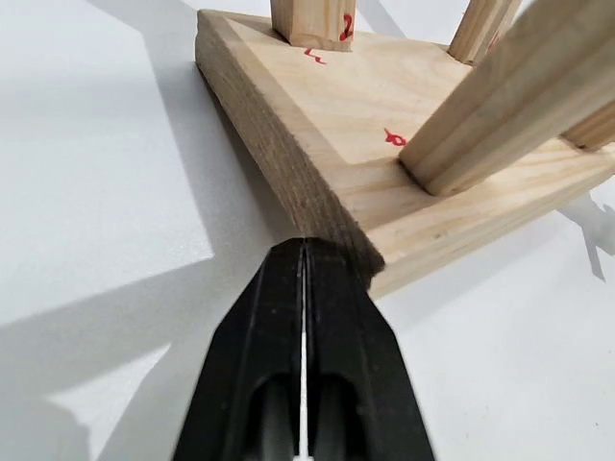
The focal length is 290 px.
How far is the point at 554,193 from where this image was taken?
133 mm

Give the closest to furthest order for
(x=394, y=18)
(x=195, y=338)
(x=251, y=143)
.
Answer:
(x=195, y=338) < (x=251, y=143) < (x=394, y=18)

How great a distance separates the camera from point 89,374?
8.1 centimetres

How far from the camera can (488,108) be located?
0.07m

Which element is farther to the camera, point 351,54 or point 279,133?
point 351,54

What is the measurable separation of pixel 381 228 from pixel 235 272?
0.06 meters

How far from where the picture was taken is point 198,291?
10.2 cm

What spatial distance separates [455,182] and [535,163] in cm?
8.0

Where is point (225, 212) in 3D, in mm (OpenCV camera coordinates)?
(-33, -10, 120)

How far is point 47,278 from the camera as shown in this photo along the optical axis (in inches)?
3.42

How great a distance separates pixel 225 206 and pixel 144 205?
0.096 feet

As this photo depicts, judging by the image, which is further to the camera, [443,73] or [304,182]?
[443,73]

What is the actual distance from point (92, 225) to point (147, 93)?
0.07 metres

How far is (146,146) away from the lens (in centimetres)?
12.0

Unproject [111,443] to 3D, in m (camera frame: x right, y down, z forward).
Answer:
(-0.052, 0.055, 0.077)

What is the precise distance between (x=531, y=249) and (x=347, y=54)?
0.585 feet

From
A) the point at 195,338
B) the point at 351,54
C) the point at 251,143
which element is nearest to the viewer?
the point at 195,338

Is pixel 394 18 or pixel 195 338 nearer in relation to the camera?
pixel 195 338

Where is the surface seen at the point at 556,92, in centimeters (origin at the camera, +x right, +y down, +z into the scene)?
(5.5, -3.1, 6.3)

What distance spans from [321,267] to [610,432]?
0.21 m

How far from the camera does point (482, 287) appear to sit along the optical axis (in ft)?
0.54

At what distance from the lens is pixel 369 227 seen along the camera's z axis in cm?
7.9

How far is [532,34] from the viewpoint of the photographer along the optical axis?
61 mm
